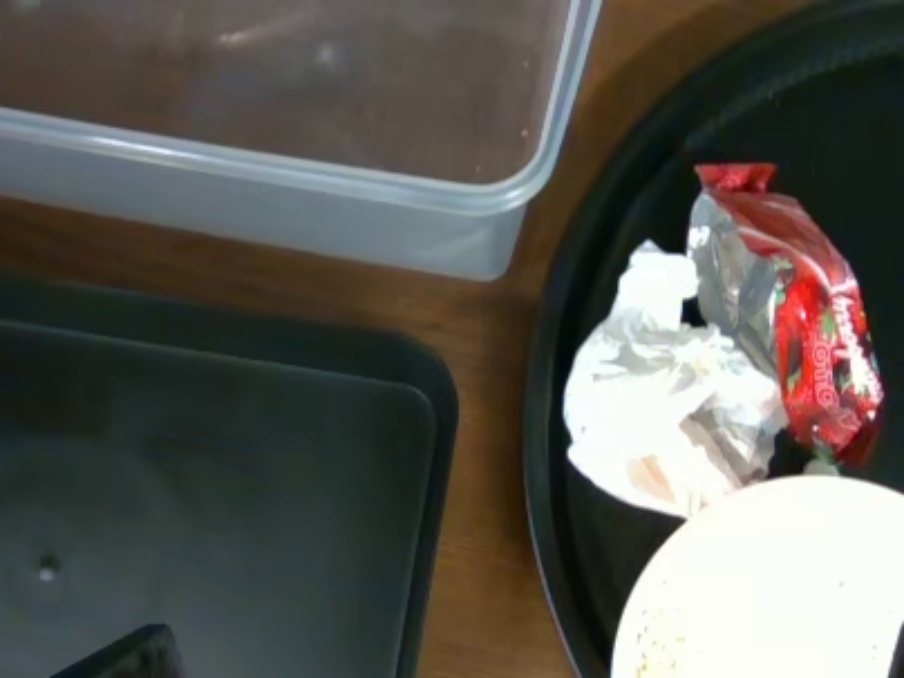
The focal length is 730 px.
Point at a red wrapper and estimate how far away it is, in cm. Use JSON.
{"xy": [826, 370], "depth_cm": 23.5}
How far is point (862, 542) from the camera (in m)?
0.22
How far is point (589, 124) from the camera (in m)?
0.29
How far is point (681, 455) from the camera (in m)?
0.23
